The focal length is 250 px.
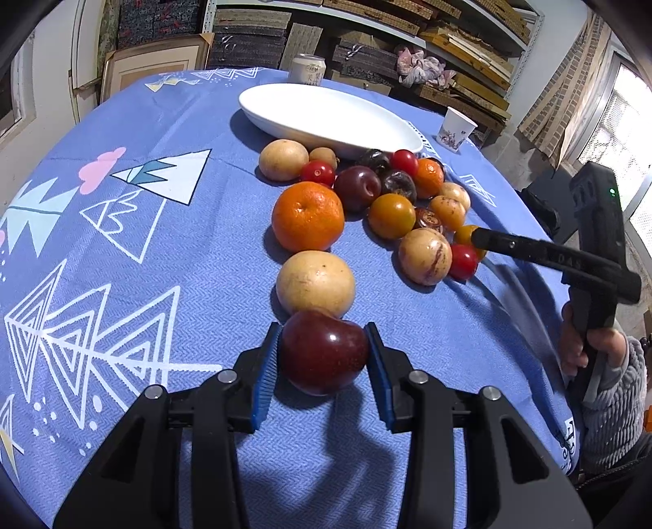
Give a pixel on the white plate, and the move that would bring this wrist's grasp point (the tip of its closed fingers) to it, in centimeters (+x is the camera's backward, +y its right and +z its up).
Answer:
(326, 114), offset (-20.9, 0.7, 27.5)

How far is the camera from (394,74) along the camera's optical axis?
1055 mm

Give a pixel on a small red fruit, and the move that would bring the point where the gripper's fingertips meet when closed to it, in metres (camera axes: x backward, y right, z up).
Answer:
[462,261], offset (-0.054, 0.117, 0.041)

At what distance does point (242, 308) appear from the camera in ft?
0.449

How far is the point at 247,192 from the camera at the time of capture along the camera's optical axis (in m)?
0.196

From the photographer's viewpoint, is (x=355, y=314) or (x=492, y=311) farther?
(x=492, y=311)

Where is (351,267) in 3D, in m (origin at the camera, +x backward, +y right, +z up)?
(-0.176, 0.021, 0.000)

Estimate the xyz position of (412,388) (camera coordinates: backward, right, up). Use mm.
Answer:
(-70, 29, -38)

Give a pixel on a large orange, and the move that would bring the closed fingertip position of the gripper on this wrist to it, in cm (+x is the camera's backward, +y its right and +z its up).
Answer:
(307, 216), offset (-1.6, -0.8, 6.5)

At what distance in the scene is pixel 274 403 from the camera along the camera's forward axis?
0.361 feet

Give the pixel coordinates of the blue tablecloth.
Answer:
[203, 261]

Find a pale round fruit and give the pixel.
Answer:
[316,283]

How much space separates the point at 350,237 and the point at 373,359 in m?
0.117

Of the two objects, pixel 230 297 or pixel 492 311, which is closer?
pixel 230 297

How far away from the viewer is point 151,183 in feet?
0.579

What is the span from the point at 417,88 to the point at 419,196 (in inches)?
51.10

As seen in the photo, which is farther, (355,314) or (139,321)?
(355,314)

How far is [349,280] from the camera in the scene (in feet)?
0.445

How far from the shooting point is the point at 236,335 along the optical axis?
126mm

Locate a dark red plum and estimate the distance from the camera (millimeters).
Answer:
(324, 356), 93 millimeters

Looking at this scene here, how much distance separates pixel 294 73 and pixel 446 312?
1.466ft

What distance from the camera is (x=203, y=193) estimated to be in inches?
7.25

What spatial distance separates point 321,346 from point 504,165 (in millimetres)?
1933
